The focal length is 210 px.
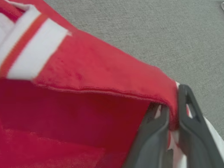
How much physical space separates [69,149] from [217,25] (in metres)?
0.293

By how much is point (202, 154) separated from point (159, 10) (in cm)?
24.3

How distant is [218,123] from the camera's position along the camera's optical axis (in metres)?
0.230

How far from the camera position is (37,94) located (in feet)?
0.541

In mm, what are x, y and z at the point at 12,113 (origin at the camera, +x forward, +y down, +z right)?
(164, 20, -66)

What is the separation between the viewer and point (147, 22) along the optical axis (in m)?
0.251

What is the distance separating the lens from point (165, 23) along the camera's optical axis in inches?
10.45

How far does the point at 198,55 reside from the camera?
0.264 metres

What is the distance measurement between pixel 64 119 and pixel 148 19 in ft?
0.513

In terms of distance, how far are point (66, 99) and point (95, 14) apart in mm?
102

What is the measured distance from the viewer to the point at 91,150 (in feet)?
0.565

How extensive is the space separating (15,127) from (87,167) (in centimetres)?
5.7

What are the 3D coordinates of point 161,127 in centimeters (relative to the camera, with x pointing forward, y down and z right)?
(7.9, 1.7, 1.9)

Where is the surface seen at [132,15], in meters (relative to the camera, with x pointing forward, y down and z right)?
(0.246, -0.080, 0.023)

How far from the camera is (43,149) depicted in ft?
0.539

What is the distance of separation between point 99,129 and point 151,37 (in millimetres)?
127

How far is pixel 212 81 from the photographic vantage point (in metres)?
0.254

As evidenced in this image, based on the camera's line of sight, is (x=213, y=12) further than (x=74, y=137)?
Yes

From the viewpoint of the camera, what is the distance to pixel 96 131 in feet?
0.563
